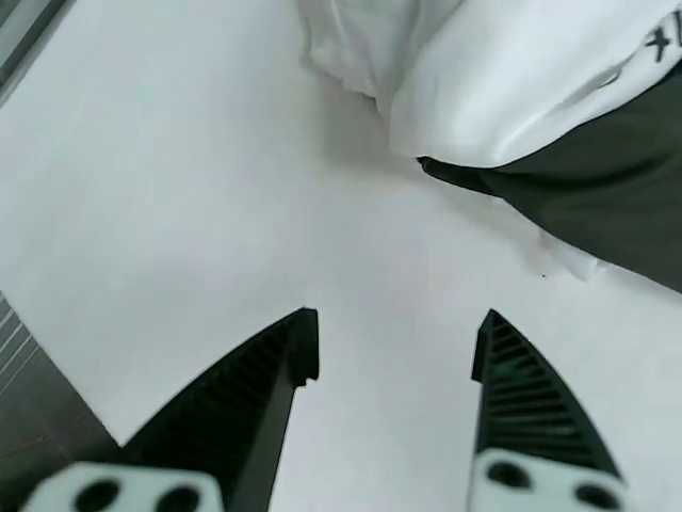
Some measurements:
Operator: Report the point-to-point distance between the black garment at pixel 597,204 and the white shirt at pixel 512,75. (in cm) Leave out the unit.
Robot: 5.9
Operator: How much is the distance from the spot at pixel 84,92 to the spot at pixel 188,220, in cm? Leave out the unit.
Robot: 9.8
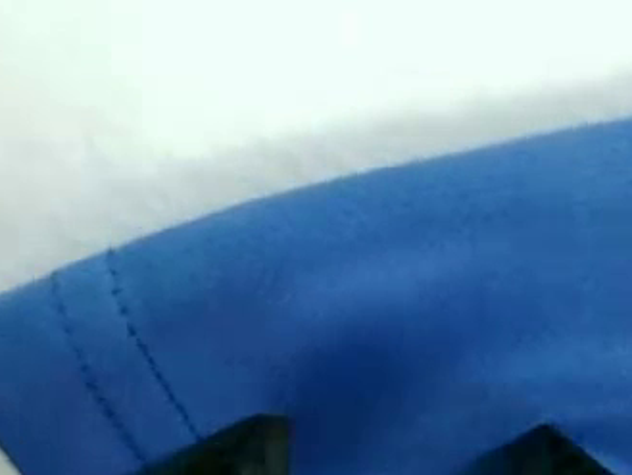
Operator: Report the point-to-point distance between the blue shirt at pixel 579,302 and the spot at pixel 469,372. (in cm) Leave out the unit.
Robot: 1.7
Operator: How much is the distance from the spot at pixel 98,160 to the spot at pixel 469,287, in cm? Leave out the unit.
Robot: 5.5
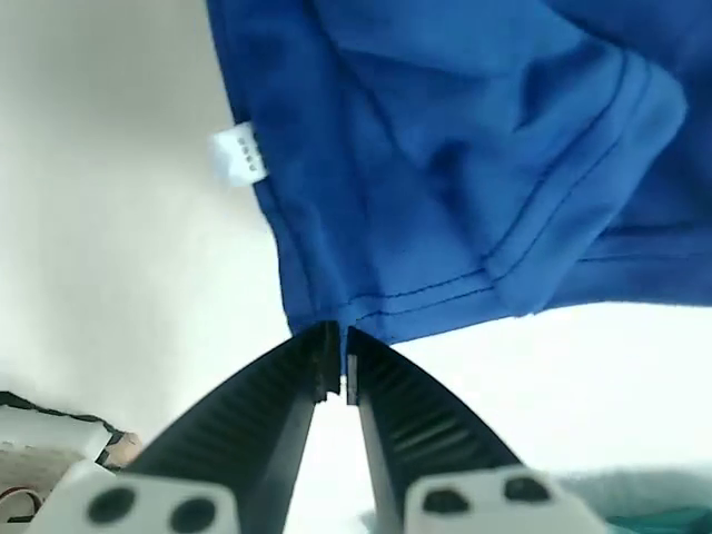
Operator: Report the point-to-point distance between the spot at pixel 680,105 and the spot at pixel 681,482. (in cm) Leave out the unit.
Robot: 16.3
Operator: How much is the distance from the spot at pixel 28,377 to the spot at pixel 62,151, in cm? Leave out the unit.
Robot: 11.2
